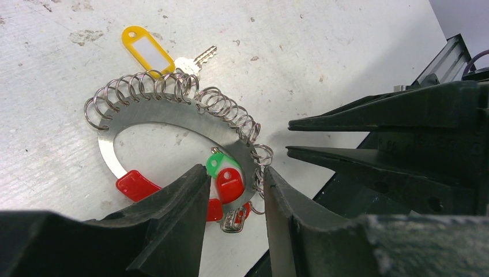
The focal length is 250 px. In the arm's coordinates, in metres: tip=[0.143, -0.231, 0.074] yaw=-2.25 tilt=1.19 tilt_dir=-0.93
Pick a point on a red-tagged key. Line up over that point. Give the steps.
Red-tagged key: at (229, 187)
Going straight down, the gripper lands at: (196, 177)
Error right in the picture ~ 0.028 m
Error up in the picture ~ -0.007 m
Picture right, in the arm's axes = (cos(yaw), sin(yaw)) = (cos(-2.25), sin(-2.25)) = (-0.628, -0.778)
Picture up, in the arm's axes = (-sin(yaw), cos(yaw)) = (0.778, -0.628)
Move = error right * picture right + error up * picture up = 0.028 * (-0.628, -0.778) + (-0.007) * (0.778, -0.628) = (-0.023, -0.017) m
Goal = tip + move = (0.143, -0.231) + (-0.023, -0.017) = (0.120, -0.248) m
Length of the move = sqrt((-0.023)**2 + (-0.017)**2) = 0.029 m
Lined up already (within 0.02 m)? 0.029 >= 0.02, so no
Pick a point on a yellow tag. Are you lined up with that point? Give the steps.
Yellow tag: at (151, 56)
Going straight down, the gripper lands at: (196, 177)
Error right in the picture ~ -0.044 m
Error up in the picture ~ 0.094 m
Picture right, in the arm's axes = (cos(yaw), sin(yaw)) = (cos(-2.25), sin(-2.25)) = (-0.628, -0.778)
Picture up, in the arm's axes = (-sin(yaw), cos(yaw)) = (0.778, -0.628)
Move = error right * picture right + error up * picture up = -0.044 * (-0.628, -0.778) + 0.094 * (0.778, -0.628) = (0.101, -0.025) m
Goal = tip + move = (0.143, -0.231) + (0.101, -0.025) = (0.244, -0.256) m
Length of the move = sqrt(0.101**2 + (-0.025)**2) = 0.104 m
Lined up (within 0.02 m)? 0.104 >= 0.02, so no
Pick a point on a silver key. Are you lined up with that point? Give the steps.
Silver key: at (191, 66)
Going straight down, the gripper lands at: (196, 177)
Error right in the picture ~ -0.010 m
Error up in the picture ~ 0.096 m
Picture right, in the arm's axes = (cos(yaw), sin(yaw)) = (cos(-2.25), sin(-2.25)) = (-0.628, -0.778)
Picture up, in the arm's axes = (-sin(yaw), cos(yaw)) = (0.778, -0.628)
Move = error right * picture right + error up * picture up = -0.010 * (-0.628, -0.778) + 0.096 * (0.778, -0.628) = (0.081, -0.053) m
Goal = tip + move = (0.143, -0.231) + (0.081, -0.053) = (0.224, -0.284) m
Length of the move = sqrt(0.081**2 + (-0.053)**2) = 0.097 m
Lined up (within 0.02 m)? 0.097 >= 0.02, so no
